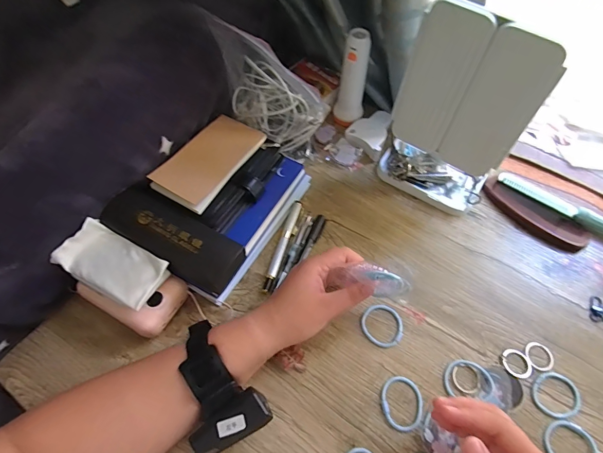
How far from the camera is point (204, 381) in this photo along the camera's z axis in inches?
13.37

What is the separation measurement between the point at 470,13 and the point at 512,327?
339 millimetres

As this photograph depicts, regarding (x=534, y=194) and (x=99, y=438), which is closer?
(x=99, y=438)

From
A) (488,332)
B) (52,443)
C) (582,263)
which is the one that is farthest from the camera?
(582,263)

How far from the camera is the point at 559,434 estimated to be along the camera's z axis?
0.380 m

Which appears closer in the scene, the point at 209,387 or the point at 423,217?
the point at 209,387

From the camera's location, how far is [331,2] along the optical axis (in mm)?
488

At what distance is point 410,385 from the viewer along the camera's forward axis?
400mm

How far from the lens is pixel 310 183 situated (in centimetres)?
53.5

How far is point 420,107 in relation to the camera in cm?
44.7

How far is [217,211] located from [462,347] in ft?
1.053

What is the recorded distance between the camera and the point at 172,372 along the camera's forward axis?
342 mm

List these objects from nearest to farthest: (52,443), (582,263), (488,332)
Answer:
(52,443) → (488,332) → (582,263)

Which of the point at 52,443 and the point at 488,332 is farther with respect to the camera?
the point at 488,332

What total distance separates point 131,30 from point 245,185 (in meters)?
0.208

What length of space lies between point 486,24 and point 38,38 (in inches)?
19.08

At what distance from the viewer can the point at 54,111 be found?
36.1 centimetres

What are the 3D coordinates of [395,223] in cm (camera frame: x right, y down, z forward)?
(12.8, -0.5, 50.9)

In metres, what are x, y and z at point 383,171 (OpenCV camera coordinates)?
(0.119, -0.079, 0.541)

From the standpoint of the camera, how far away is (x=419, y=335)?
42.9 centimetres

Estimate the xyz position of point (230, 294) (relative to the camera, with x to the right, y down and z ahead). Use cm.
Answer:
(-8.4, 8.0, 45.1)

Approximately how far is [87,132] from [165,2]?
191 millimetres

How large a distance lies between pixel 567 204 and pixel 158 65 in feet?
1.782
